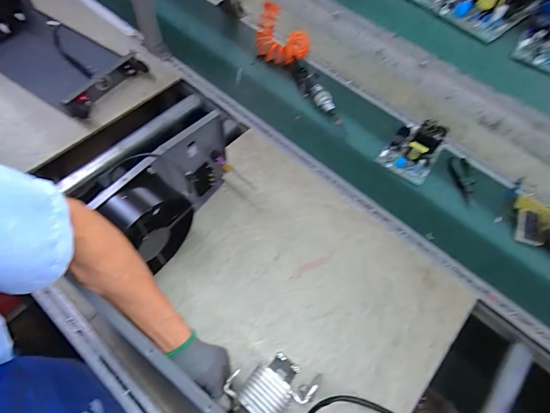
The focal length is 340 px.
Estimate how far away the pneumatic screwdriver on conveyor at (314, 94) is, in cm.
102.4
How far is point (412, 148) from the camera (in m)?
0.90
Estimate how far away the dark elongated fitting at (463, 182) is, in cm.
91.0
